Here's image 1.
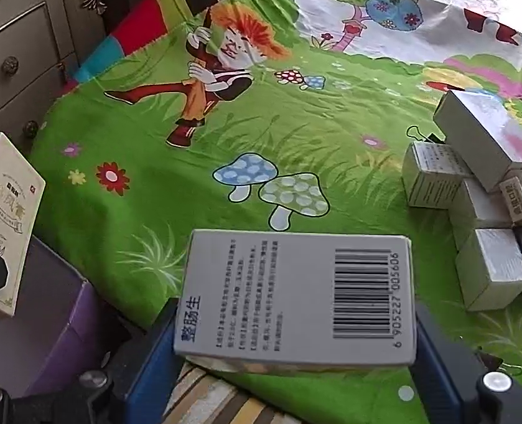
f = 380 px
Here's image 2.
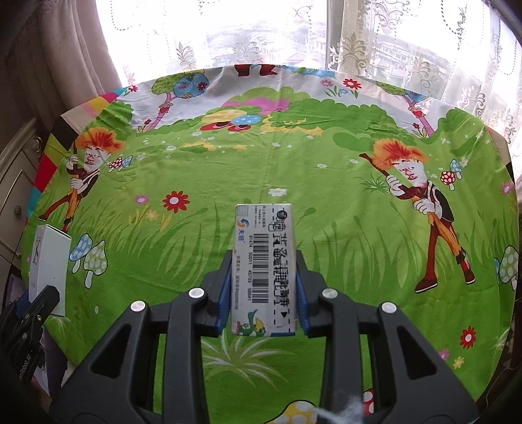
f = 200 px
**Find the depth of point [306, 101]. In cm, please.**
36.6 centimetres.

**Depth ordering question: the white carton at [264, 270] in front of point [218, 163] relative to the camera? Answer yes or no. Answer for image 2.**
Yes.

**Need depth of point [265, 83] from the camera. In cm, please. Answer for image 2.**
40.2 centimetres.

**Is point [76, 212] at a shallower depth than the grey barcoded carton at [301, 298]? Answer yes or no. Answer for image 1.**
No.

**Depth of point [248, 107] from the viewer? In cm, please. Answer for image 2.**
37.9 centimetres.

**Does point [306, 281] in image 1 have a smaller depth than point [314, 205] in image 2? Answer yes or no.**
Yes.

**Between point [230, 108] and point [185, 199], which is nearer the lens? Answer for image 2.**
Point [185, 199].

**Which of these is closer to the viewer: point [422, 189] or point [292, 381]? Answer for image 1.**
Point [292, 381].

